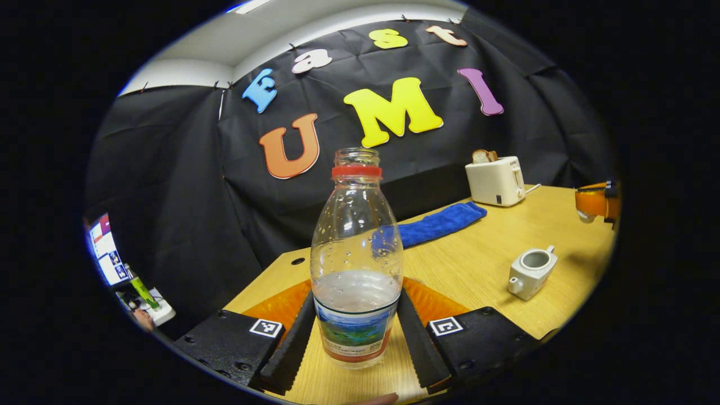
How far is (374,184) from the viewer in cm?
9.7

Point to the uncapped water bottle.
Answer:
(356, 265)

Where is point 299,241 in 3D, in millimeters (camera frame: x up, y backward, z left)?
(-165, -666, 237)

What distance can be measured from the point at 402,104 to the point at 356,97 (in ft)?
0.562

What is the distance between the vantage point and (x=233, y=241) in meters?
0.584

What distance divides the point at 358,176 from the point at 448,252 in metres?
0.315

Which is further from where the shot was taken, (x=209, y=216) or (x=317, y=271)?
(x=209, y=216)

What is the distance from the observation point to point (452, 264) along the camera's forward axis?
272 mm

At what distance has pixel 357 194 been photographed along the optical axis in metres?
0.093

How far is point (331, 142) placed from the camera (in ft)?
1.965

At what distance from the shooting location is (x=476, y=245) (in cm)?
29.8

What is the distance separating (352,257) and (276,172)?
0.656m

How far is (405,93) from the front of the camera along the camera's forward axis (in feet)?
1.696

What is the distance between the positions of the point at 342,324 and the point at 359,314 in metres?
0.014

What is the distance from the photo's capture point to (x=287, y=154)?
628 millimetres

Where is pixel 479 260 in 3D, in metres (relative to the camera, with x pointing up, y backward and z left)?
(-0.113, -0.248, -0.213)

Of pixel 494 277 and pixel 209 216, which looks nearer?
pixel 494 277

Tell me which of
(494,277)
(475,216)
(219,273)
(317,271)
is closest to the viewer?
(317,271)
